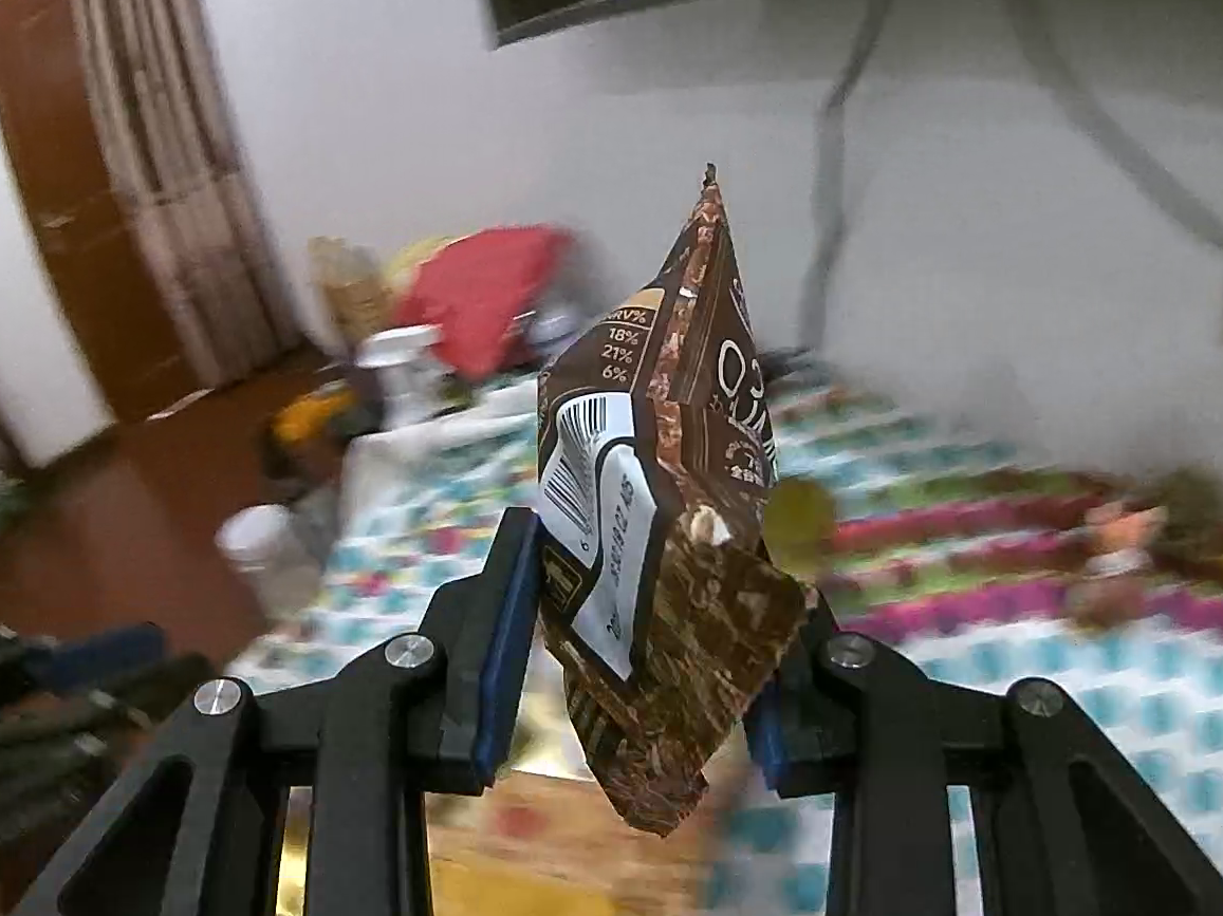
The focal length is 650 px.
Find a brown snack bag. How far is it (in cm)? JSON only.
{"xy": [667, 614], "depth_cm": 8.1}
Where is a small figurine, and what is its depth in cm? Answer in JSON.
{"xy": [1107, 595], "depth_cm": 23.6}
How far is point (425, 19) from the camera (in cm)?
72.6
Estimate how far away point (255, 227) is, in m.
2.290
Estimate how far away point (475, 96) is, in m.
0.713
